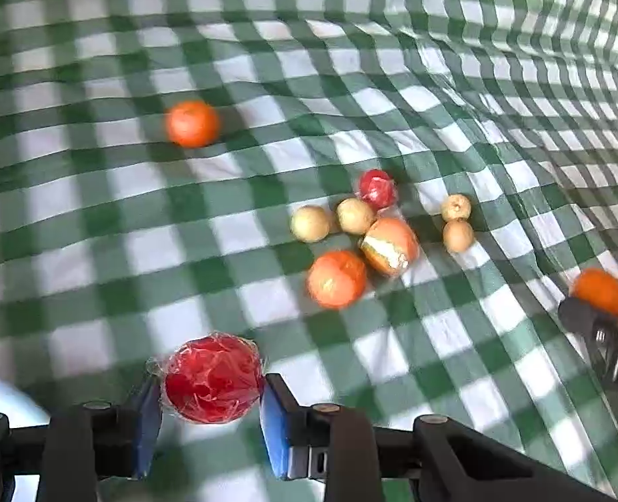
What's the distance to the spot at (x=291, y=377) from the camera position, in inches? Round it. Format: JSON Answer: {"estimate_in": 11}
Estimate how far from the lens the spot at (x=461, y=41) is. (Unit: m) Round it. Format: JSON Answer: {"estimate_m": 0.58}
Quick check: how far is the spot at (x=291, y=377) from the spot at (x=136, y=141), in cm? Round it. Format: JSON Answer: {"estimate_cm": 21}
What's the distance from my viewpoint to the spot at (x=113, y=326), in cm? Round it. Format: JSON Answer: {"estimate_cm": 27}
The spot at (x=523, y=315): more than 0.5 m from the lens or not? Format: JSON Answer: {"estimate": false}
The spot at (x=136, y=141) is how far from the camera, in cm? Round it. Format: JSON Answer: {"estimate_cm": 35}
